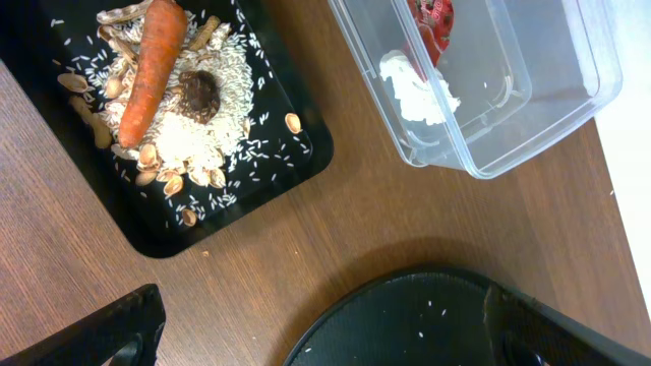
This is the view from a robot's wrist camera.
[request] Quick sanity check: is the carrot at column 166, row 20 closer than 600 millimetres to the end effector tips?
[reply] Yes
[request] Advance the TCP 80 millimetres along its approach direction: would it remain short of the shallow black tray at column 143, row 214?
[reply] Yes
[request] For the shallow black tray at column 143, row 214, what's the left/right correction for the gripper? Tell me briefly.
[reply] Should be 162 millimetres to the left.
